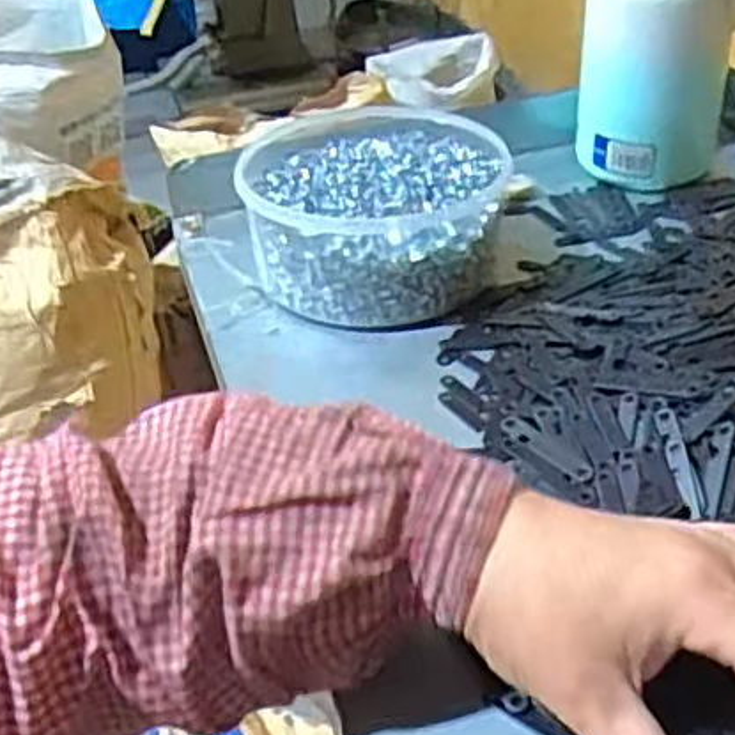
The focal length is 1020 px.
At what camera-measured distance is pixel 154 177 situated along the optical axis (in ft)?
8.66

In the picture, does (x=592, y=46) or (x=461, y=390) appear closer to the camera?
(x=461, y=390)

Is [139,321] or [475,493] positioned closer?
[475,493]

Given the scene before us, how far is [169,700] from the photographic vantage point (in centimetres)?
32.8

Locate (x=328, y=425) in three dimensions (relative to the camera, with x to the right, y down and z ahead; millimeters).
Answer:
(-13, 20, 343)

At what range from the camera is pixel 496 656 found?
31.7 cm

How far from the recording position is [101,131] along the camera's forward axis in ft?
5.19

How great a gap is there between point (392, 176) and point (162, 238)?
1.16 m

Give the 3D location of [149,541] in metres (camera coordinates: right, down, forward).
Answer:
(-0.068, 0.054, 0.323)

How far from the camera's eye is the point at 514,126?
0.71 meters

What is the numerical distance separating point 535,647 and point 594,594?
0.02 m

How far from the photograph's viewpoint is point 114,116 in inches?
62.88

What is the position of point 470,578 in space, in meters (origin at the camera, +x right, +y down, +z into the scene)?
(0.032, 0.065, 0.314)

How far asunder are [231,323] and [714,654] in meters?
0.34

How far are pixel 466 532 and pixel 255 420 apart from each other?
0.08 m

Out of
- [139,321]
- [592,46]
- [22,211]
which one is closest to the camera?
[592,46]

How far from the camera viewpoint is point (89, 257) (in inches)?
48.37

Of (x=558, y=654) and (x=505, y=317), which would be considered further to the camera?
(x=505, y=317)

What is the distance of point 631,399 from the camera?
17.79 inches

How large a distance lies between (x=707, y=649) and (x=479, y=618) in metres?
0.07

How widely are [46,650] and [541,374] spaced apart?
25.6cm

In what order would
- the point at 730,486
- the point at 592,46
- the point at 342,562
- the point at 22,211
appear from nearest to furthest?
the point at 342,562 → the point at 730,486 → the point at 592,46 → the point at 22,211

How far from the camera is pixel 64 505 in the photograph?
0.33m
